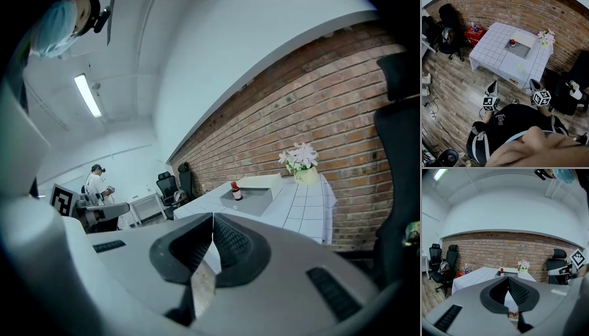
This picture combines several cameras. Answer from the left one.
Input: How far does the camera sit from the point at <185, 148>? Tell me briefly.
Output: Roughly 1.66 m from the viewpoint.
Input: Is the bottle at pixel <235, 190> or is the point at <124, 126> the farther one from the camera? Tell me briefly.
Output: The point at <124, 126>.
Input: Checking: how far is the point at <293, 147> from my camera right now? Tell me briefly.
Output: Close to 0.48 m.
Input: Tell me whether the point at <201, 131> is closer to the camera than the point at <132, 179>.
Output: yes
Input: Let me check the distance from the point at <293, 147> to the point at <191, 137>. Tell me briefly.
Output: About 1.22 m apart.
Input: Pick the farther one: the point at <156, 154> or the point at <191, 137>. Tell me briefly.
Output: I think the point at <156, 154>.
